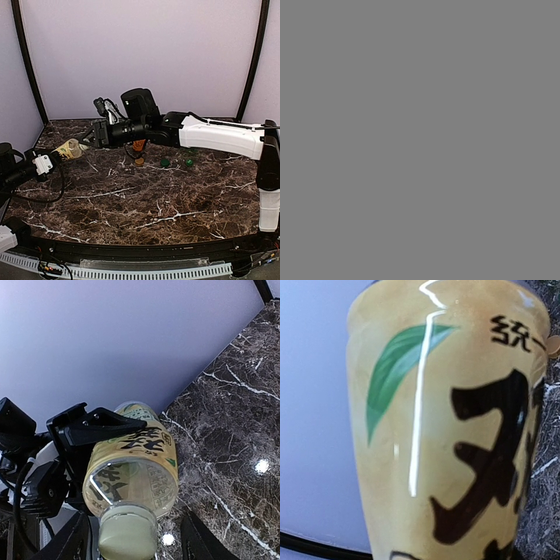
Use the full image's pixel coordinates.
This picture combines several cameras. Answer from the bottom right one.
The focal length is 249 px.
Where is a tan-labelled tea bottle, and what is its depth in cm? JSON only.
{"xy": [449, 431], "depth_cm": 5.6}
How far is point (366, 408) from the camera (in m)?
0.061
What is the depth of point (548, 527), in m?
0.267
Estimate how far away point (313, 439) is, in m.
0.533
